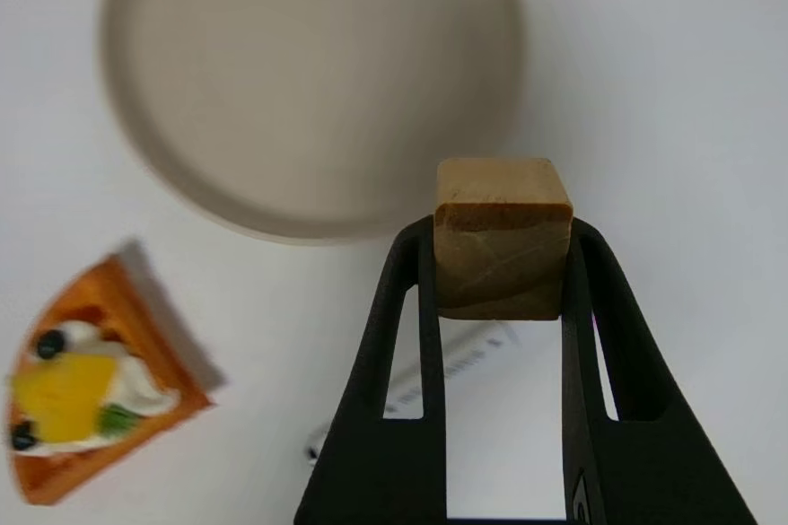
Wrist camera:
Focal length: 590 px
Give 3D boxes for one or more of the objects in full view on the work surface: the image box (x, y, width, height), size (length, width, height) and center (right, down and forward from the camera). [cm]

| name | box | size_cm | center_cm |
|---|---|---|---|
| toy pizza slice | [6, 256, 205, 248] | [8.3, 8.1, 5.8] | [-14.4, 5.4, 27.9] |

